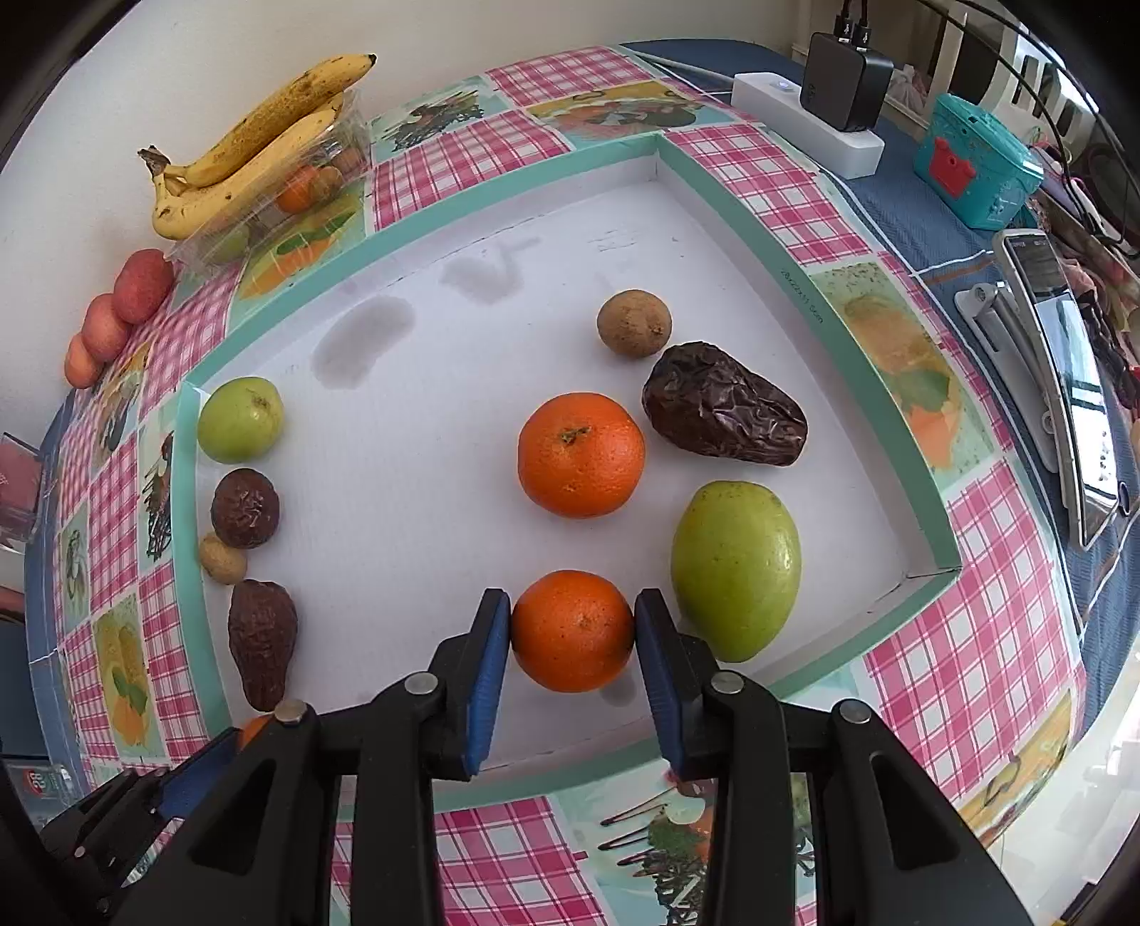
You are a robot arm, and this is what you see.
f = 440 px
Input: Is the orange at (579, 448) too wide for a parallel gripper with a 1 inch stroke?
Output: Yes.
Input: Is the dark fruit at (263, 615) to the left or right of the orange at (579, 448) in the image?
Output: Left.
Input: Which direction, right or left, gets the dark fruit at (263, 615) over to the green fruit at (738, 538)?
Output: Right.
